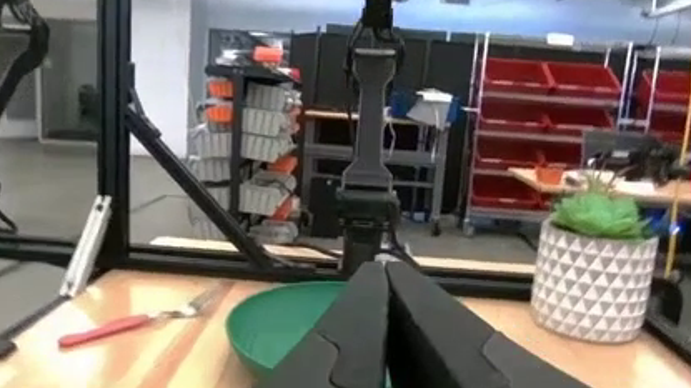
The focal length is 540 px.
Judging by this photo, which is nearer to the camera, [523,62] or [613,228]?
[613,228]

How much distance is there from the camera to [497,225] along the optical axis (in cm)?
452.7

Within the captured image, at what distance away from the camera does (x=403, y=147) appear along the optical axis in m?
4.202

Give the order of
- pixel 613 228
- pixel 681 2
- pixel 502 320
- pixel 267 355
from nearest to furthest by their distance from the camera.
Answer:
pixel 267 355, pixel 613 228, pixel 502 320, pixel 681 2

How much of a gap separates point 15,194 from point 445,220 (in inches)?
139.73

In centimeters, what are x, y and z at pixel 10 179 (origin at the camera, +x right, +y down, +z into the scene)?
(-307.6, -13.7, 482.0)

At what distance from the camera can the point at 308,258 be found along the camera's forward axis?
2.660 ft

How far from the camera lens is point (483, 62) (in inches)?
155.15

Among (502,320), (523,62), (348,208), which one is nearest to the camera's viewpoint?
(502,320)

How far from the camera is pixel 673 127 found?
383.6 cm

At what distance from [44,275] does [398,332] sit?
11.365 feet

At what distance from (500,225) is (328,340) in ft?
15.266

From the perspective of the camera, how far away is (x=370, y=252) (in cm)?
75.9

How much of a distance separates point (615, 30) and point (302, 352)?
5713 millimetres

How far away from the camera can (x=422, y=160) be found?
4.141 m

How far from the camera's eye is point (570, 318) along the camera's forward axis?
24.90 inches

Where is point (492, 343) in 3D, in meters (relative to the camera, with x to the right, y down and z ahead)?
(0.019, 0.019, 0.071)

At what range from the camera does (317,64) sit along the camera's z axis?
365.3 centimetres

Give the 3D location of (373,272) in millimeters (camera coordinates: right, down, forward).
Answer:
(5, 14, 99)

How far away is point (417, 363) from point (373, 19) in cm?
78.2

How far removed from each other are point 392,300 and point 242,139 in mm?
2664

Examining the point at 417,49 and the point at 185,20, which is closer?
the point at 417,49

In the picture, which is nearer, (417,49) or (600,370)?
(600,370)
